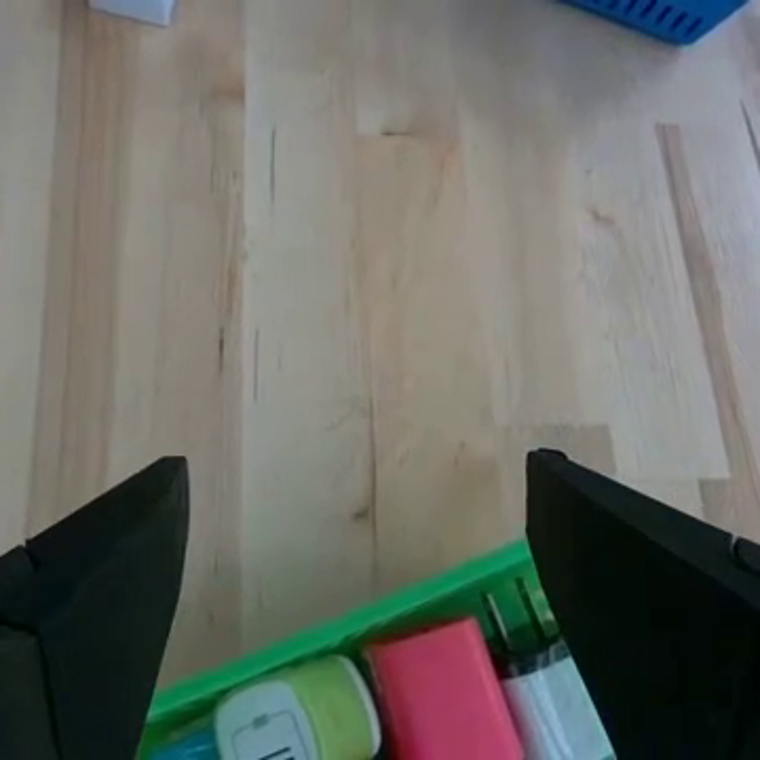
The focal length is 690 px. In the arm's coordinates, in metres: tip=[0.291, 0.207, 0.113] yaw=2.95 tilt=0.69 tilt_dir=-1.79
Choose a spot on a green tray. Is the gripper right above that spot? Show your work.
Green tray: pixel (440, 600)
Going straight down, the gripper lands at: (331, 554)
Gap right in the image ~ 0.029 m
Gap up in the image ~ -0.016 m
Image right, in the arm's axes = (cos(yaw), sin(yaw)) = (cos(2.95), sin(2.95)) = (-0.982, 0.190)
Image up, in the arm's axes = (-sin(yaw), cos(yaw)) = (-0.190, -0.982)
Move = gap right * image right + gap up * image up = 0.029 * (-0.982, 0.190) + (-0.016) * (-0.190, -0.982) = (-0.025, 0.021) m
New position = tip + move = (0.291, 0.207) + (-0.025, 0.021) = (0.266, 0.228) m
Length of the move = sqrt((-0.025)**2 + 0.021**2) = 0.033 m
Lined up (within 0.02 m)? 0.033 >= 0.02, so no
